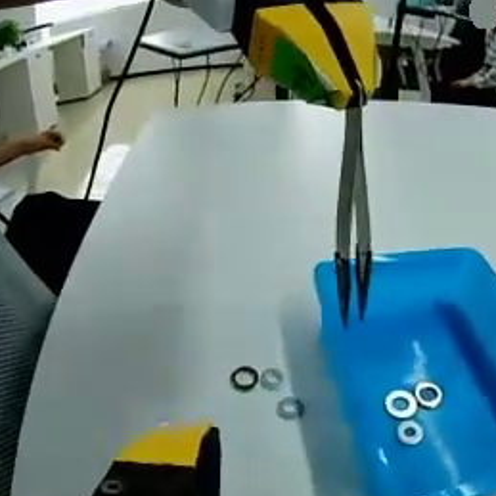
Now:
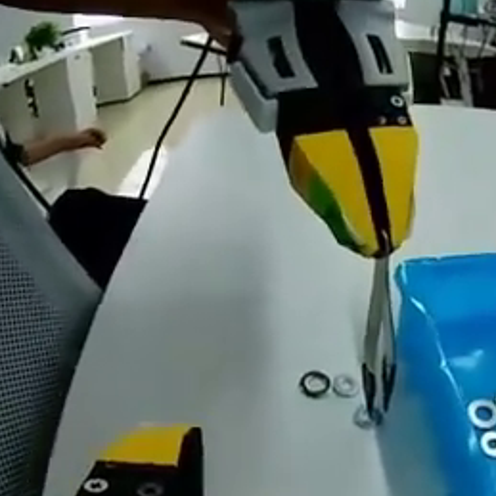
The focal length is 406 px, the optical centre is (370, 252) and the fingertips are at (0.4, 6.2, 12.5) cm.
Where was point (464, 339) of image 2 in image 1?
[385, 334]
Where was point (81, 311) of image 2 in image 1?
[36, 321]
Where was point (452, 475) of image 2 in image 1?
[369, 462]
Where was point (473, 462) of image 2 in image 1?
[390, 449]
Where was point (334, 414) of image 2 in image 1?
[261, 406]
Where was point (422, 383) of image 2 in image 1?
[343, 375]
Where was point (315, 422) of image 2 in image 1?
[244, 413]
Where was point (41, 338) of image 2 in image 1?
[2, 349]
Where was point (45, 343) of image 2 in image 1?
[6, 355]
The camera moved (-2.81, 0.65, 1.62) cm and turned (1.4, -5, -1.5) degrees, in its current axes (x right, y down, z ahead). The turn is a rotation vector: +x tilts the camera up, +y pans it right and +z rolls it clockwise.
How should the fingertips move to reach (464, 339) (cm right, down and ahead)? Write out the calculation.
Match in image 1: (385, 334)
Lens distortion: small
With the camera's turn undone = (385, 334) rotated by (-1.4, 5, 1.5) degrees = (419, 346)
Shift in x = 419 - 464 = -45 px
Pixels from centre = 419 - 370 = 49 px
Depth = (focal length × move right - pixels from centre × move ahead) / shift = (406 × (-2.81) - 49 × 1.62) / (-45) = (-1140.86 - 79.38) / (-45) = -1220.24 / (-45) = 27.1 cm
Right of the camera ≈ 6.5 cm
Down from the camera ≈ 6.1 cm
Offset = (right, down, depth) - fingertips = (6.5, 6.1, 27.1) - (0.4, 6.2, 12.5) = (6.1, -0.1, 14.6) cm
Between the fingers? no
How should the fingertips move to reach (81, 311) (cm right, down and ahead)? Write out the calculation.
Match in image 1: (36, 321)
Lens distortion: too large to triangulate
Estimated depth ≈ 25.0 cm
Right of the camera ≈ -22.0 cm
Down from the camera ≈ 4.5 cm
Offset = (right, down, depth) - fingertips = (-22.0, 4.5, 25.0) - (0.4, 6.2, 12.5) = (-22.4, -1.7, 12.5) cm
Between the fingers? no
